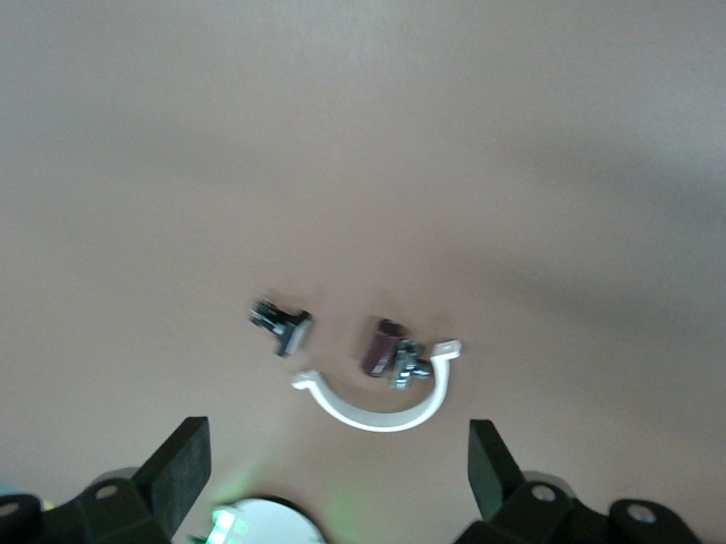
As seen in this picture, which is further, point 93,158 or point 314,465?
point 314,465

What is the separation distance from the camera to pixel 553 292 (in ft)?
1.404

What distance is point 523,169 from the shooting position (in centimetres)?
38.8

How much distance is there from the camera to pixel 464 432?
1.705ft

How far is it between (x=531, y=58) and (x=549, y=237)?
0.507 ft

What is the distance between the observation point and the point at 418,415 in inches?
19.75

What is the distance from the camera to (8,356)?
25.23 inches

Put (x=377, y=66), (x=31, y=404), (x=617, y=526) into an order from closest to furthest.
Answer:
1. (x=617, y=526)
2. (x=377, y=66)
3. (x=31, y=404)

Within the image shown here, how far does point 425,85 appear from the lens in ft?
1.241

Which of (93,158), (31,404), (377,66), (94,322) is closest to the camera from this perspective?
(377,66)

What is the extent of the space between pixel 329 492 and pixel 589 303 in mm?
429

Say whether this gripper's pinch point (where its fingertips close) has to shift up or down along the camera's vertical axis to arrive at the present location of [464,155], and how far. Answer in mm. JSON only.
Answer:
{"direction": "up", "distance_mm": 171}

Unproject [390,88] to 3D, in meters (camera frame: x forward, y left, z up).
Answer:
(0.385, -0.021, 0.165)

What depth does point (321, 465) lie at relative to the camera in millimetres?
594

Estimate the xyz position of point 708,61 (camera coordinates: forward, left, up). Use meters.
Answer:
(0.329, -0.258, 0.162)

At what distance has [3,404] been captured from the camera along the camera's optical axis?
0.690m

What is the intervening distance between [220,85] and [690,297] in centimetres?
48.1

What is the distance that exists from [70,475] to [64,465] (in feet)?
0.076

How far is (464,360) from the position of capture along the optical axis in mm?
480

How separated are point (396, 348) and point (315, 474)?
0.256 m

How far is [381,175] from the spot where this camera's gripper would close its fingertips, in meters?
0.300

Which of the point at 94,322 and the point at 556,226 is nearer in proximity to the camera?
the point at 556,226

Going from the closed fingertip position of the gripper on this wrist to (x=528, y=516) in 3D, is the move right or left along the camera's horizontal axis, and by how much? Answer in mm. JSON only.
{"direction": "right", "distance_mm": 46}

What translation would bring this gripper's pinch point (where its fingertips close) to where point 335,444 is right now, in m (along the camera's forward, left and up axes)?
(0.409, 0.031, -0.157)

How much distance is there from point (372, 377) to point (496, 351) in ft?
0.477

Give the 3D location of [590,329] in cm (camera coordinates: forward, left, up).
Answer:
(43.4, -22.2, -5.2)

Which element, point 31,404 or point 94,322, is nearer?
point 94,322
